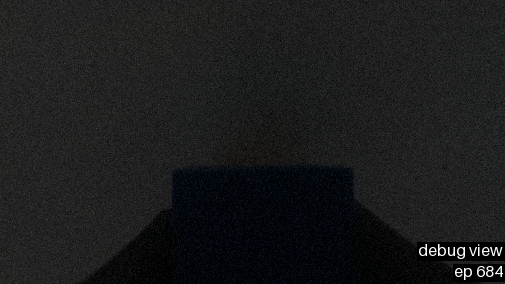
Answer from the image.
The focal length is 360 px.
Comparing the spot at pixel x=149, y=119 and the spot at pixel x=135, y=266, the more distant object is the spot at pixel x=149, y=119.
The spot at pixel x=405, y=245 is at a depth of 3.5 in.
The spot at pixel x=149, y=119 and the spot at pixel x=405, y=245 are 8.5 in apart.
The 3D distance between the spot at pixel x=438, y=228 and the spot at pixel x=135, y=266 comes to 9.5 in.
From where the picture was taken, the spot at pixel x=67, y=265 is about 10.3 in away.
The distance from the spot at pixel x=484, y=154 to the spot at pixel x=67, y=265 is 12.4 in.
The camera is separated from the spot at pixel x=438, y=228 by 10.2 in.
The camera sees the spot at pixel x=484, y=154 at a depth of 10.3 in.
